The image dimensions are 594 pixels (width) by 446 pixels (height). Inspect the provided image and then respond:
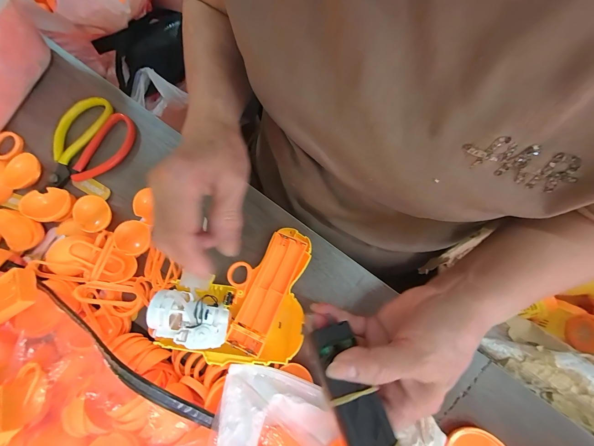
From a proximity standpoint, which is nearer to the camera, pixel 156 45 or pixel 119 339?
pixel 119 339

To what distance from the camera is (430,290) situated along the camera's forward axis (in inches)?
7.79

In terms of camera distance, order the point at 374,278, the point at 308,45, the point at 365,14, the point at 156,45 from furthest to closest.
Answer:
the point at 156,45, the point at 374,278, the point at 308,45, the point at 365,14

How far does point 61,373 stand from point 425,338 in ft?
0.914

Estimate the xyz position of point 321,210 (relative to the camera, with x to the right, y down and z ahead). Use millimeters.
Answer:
(27, -13, 276)

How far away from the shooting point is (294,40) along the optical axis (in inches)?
6.53

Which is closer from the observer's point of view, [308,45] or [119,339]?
[308,45]

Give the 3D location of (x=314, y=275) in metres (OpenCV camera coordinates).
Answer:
(0.019, 0.056, 0.271)

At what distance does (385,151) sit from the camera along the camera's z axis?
170mm

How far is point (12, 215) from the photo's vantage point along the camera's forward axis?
269 mm

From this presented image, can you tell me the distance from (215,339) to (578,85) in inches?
10.97

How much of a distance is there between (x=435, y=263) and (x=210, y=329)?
255 millimetres

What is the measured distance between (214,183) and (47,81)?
1.108 feet

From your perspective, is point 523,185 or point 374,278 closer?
point 523,185

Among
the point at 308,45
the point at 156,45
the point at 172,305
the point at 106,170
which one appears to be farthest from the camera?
the point at 156,45

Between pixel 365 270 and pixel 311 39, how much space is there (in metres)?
0.209

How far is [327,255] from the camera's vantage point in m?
0.277

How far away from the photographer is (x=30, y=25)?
29.0cm

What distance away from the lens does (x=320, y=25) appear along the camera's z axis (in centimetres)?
15.2

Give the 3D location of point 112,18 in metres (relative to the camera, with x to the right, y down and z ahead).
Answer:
(-0.339, -0.377, 0.471)

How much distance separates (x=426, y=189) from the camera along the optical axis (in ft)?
0.562

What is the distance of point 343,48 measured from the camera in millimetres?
151

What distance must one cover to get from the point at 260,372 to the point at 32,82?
435 mm
